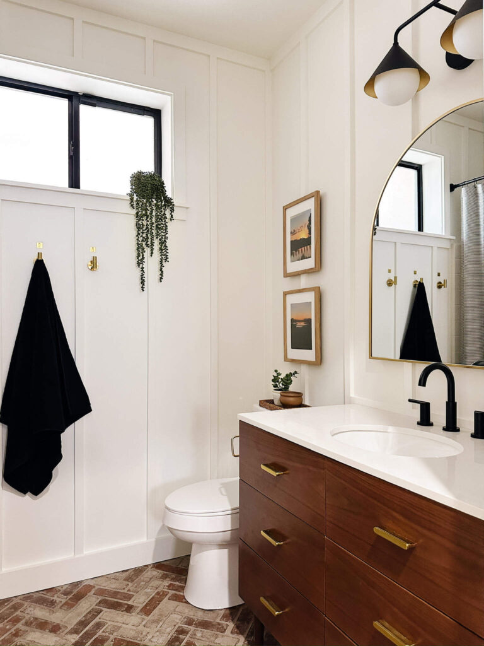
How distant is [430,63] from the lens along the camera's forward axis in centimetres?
167

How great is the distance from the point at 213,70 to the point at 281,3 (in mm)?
508

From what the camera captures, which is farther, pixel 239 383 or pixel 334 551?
pixel 239 383

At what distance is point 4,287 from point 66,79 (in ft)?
3.64

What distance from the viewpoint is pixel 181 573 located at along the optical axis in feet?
7.60

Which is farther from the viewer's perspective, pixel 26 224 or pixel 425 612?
pixel 26 224

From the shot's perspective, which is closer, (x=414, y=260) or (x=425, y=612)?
(x=425, y=612)

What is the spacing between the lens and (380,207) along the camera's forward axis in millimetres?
1867

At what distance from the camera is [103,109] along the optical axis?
255 centimetres

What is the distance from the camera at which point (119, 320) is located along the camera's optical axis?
238cm

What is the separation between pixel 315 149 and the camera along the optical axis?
7.59 feet

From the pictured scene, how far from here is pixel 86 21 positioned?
7.59ft

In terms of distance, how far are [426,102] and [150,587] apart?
7.80 feet

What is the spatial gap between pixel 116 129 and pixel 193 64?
56 centimetres

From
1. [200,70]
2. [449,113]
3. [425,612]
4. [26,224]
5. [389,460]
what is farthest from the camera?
[200,70]

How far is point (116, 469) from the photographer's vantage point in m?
2.37

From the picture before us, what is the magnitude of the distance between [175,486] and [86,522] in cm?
47

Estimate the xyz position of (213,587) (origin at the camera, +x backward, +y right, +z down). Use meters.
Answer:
(-2.01, -0.12, 1.14)

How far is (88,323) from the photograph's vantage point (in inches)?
91.4

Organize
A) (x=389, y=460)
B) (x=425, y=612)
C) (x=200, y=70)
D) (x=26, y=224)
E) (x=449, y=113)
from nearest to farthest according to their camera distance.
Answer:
(x=425, y=612) → (x=389, y=460) → (x=449, y=113) → (x=26, y=224) → (x=200, y=70)

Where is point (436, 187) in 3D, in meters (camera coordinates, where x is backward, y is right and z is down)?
(-1.62, 0.68, -0.48)

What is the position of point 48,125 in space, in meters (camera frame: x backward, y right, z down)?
(-2.44, -1.01, -1.03)

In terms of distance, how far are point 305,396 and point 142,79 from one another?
1.86m
